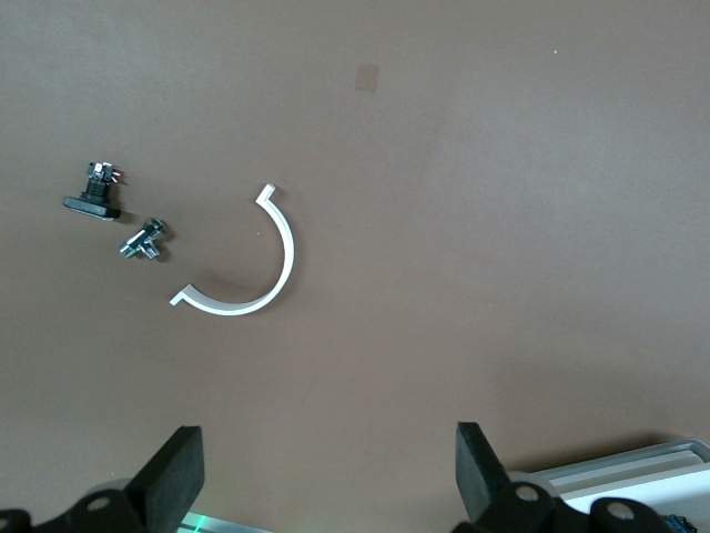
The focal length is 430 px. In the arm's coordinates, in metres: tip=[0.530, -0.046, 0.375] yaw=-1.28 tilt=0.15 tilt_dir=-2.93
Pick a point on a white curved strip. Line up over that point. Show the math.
White curved strip: pixel (191, 294)
Where the gripper would land: (353, 249)
Error right in the image ≈ -0.203 m
Error up in the image ≈ -0.053 m
Image right, in the arm's axes = (cos(yaw), sin(yaw)) = (cos(-1.28), sin(-1.28)) = (0.287, -0.958)
Image up, in the arm's axes = (-sin(yaw), cos(yaw)) = (0.958, 0.287)
Move = error right * image right + error up * image up = -0.203 * (0.287, -0.958) + (-0.053) * (0.958, 0.287) = (-0.109, 0.179) m
Goal = tip + move = (0.530, -0.046) + (-0.109, 0.179) = (0.421, 0.133) m
Distance to move = sqrt((-0.109)^2 + 0.179^2) = 0.210 m
Lined up already (within 0.02 m)? 0.210 >= 0.02, so no
